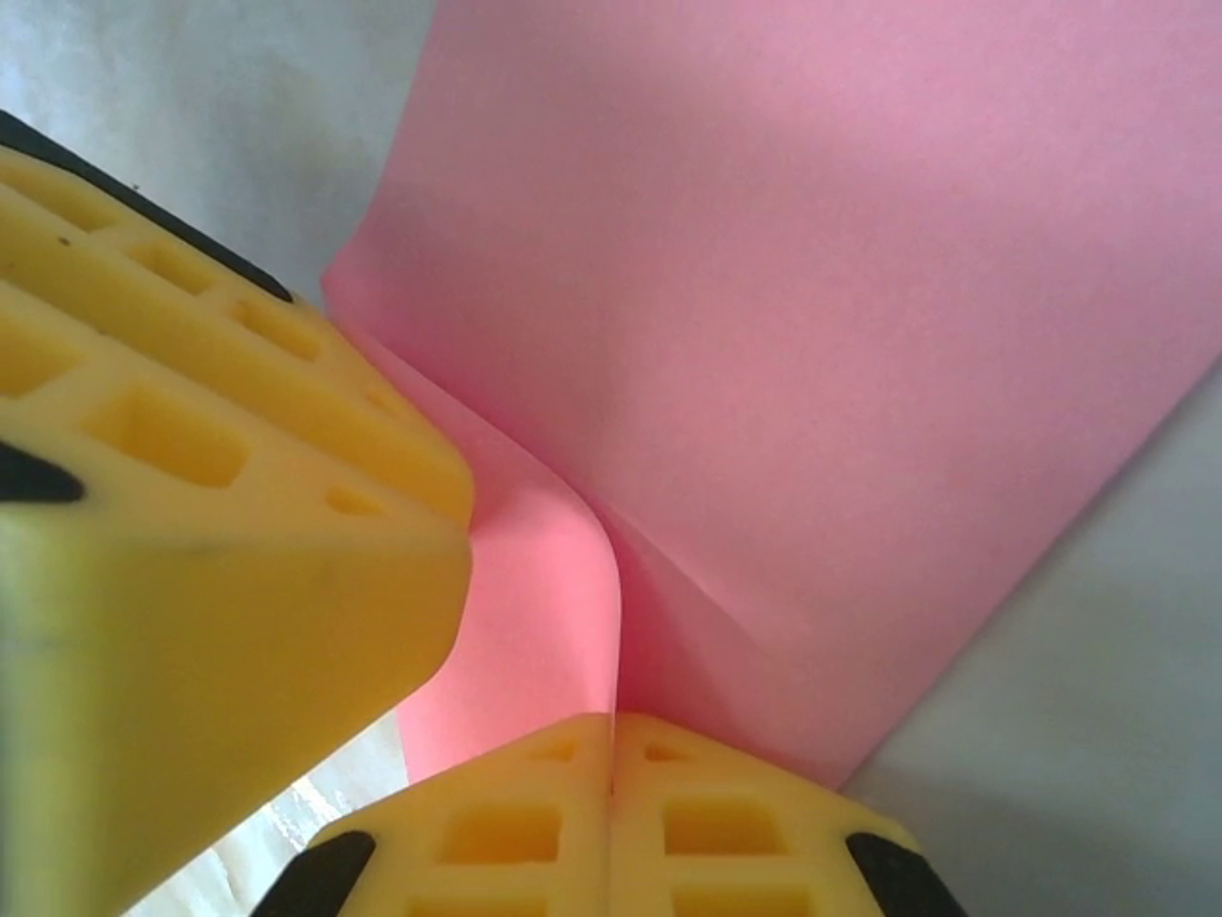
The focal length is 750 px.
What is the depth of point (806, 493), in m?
0.077
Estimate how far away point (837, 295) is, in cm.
7.3
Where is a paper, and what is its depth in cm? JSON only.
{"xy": [837, 287], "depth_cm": 7.3}
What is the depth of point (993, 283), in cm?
6.6
